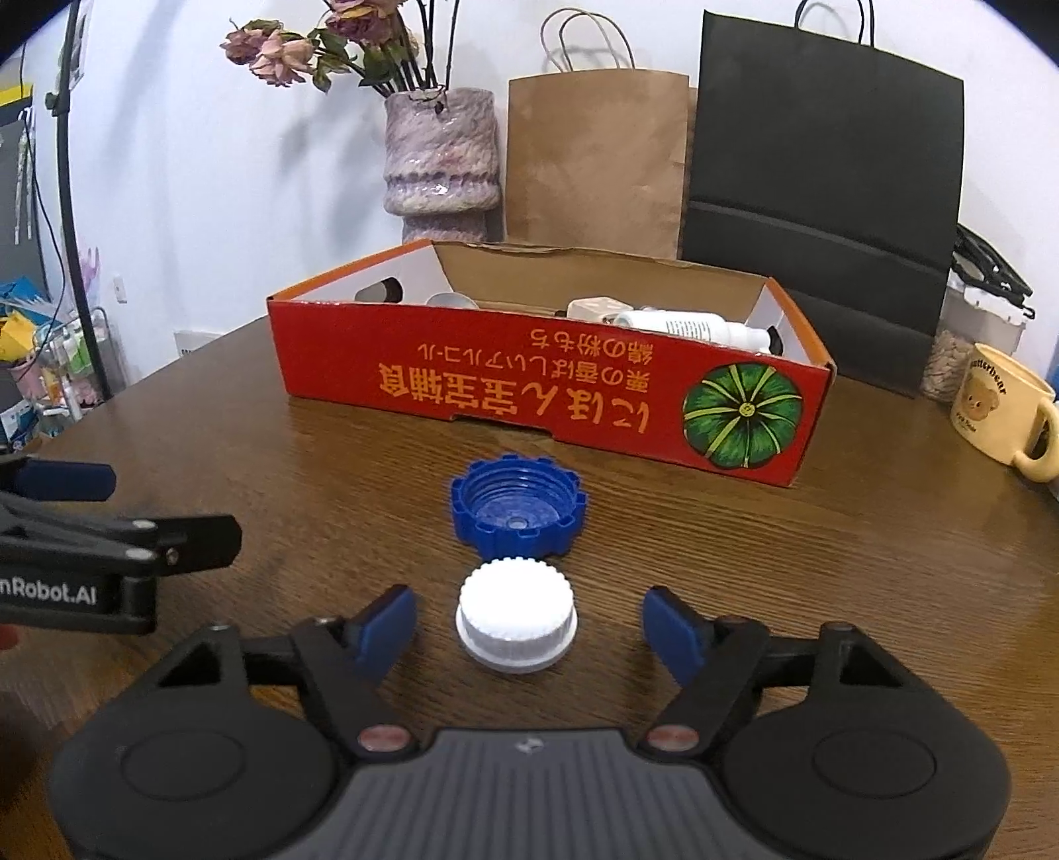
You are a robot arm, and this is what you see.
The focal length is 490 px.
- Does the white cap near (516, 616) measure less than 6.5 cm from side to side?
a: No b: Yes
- b
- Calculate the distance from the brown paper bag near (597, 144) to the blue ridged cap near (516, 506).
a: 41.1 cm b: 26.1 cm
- a
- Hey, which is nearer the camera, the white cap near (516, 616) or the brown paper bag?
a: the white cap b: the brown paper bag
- a
